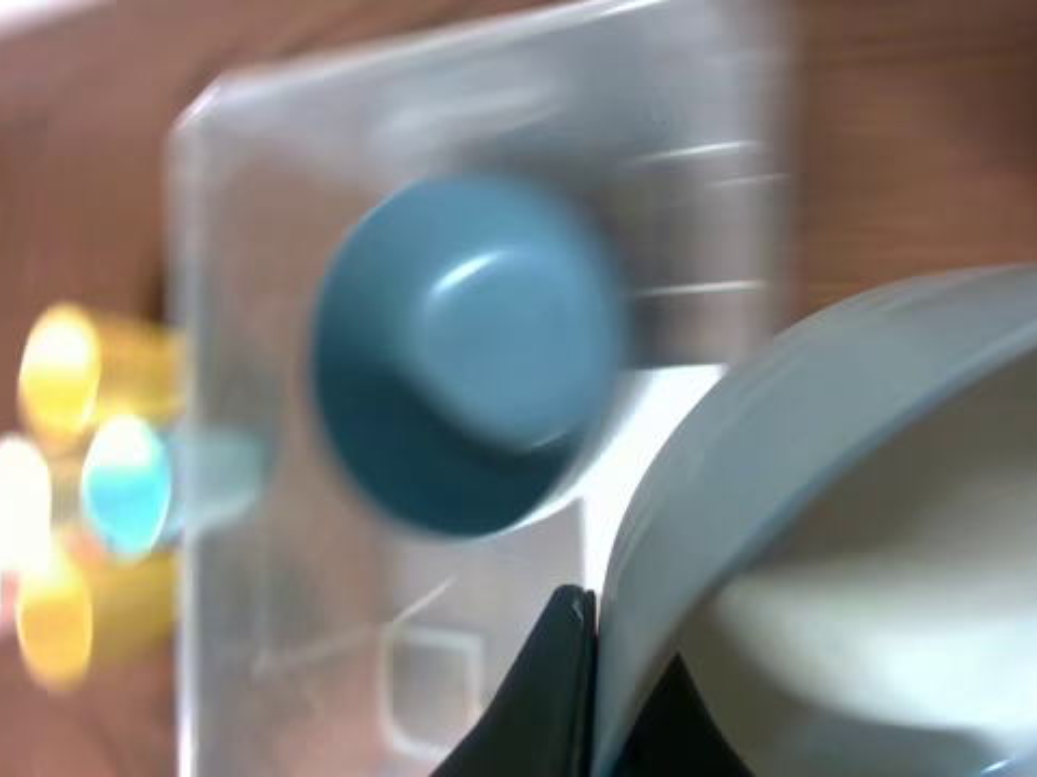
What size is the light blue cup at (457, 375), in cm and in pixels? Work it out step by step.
Real span ≈ 16.2 cm
Edge pixels: (416, 522), (514, 180)
Apparent span = √((514 - 416)² + (522 - 180)²) = 356 px
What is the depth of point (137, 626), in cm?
45.4
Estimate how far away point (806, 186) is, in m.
0.352
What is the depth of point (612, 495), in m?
0.385
